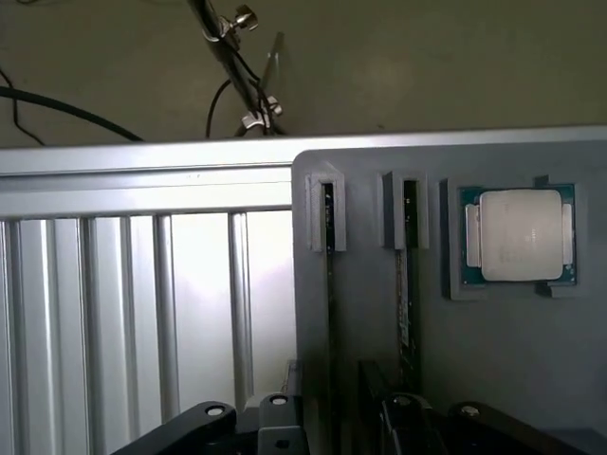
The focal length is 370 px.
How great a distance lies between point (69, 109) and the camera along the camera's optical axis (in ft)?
1.096

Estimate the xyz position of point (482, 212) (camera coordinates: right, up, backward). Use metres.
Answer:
(0.082, 0.009, -0.171)

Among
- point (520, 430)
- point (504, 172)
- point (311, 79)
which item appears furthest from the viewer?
point (311, 79)

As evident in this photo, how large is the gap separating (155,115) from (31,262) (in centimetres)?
96.5

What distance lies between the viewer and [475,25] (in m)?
1.049

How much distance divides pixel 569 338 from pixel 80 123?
122.2 centimetres

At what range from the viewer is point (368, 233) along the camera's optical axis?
18.4 cm

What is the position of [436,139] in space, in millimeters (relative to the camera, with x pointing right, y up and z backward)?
(68, 47, -188)

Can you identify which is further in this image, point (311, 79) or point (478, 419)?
point (311, 79)

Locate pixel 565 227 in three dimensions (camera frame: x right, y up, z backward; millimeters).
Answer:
(122, 2, -171)

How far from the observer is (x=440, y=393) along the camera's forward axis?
0.606 ft

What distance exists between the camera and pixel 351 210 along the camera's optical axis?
0.603ft

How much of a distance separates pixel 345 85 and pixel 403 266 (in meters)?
0.975

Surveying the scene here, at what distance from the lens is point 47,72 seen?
3.477ft

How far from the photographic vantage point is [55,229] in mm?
196

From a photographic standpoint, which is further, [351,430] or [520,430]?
[351,430]

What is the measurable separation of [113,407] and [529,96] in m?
1.227

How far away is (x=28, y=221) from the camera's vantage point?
0.196m

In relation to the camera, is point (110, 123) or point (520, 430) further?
point (110, 123)

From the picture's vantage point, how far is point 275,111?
2.223ft

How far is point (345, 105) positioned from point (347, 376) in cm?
96.9

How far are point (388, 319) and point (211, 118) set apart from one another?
0.981 metres

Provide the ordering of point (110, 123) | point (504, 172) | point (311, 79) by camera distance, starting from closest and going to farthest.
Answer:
point (504, 172)
point (110, 123)
point (311, 79)
